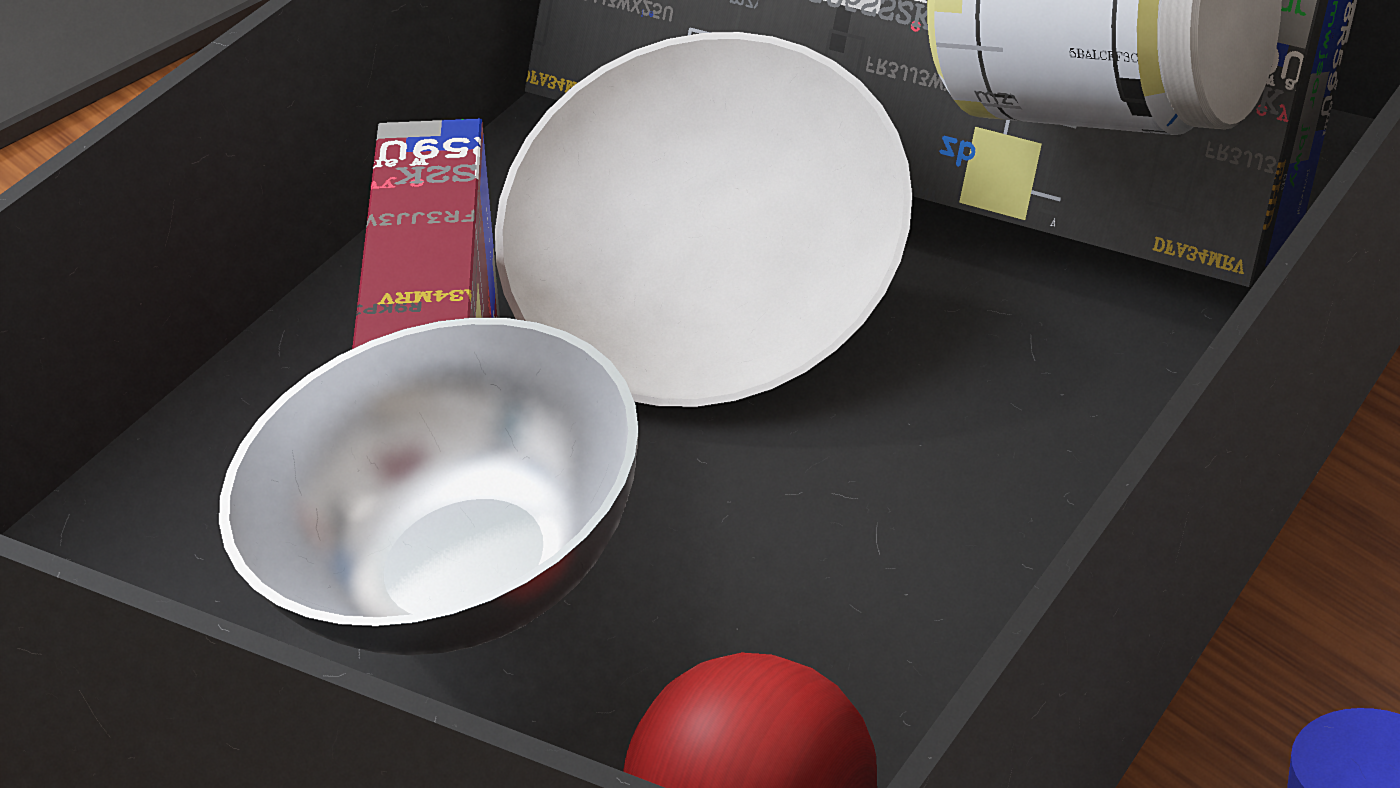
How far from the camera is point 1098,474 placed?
1020mm

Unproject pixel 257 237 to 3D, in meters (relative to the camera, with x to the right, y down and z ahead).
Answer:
(-0.169, -0.060, 1.101)

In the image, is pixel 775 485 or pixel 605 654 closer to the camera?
pixel 605 654

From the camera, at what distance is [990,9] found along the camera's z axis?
3.313ft

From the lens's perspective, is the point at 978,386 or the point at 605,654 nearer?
the point at 605,654

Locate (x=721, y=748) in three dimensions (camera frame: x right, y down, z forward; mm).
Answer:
(6, 100, 810)

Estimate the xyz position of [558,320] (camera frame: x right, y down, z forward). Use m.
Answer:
(-0.053, -0.028, 1.086)

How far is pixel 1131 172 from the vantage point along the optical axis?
1.086 meters

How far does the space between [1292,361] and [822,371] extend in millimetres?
197

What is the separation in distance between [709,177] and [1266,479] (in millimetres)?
267

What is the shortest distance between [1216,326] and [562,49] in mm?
296

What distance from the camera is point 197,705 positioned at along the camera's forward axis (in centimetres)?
80.8

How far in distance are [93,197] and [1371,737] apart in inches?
18.53

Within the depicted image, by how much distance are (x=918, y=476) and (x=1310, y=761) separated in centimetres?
22.6

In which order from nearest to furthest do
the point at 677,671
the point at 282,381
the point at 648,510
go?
the point at 677,671 → the point at 648,510 → the point at 282,381

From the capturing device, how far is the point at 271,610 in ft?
3.199

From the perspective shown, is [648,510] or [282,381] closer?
[648,510]

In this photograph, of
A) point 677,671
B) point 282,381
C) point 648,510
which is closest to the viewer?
point 677,671

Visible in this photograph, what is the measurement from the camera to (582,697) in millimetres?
935

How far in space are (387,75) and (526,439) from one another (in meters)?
0.288

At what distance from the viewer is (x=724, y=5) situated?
1.156 m

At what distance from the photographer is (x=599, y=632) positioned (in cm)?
96.0

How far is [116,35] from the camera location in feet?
4.221
